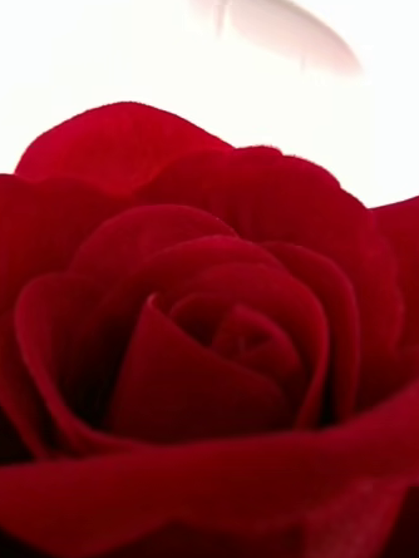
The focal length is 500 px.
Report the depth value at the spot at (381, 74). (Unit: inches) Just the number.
11.3
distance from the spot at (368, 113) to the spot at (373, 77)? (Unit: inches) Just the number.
0.7
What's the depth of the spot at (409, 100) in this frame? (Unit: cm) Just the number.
31.5
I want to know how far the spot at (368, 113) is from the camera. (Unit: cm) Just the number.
29.1
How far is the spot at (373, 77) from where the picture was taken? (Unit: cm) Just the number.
28.2
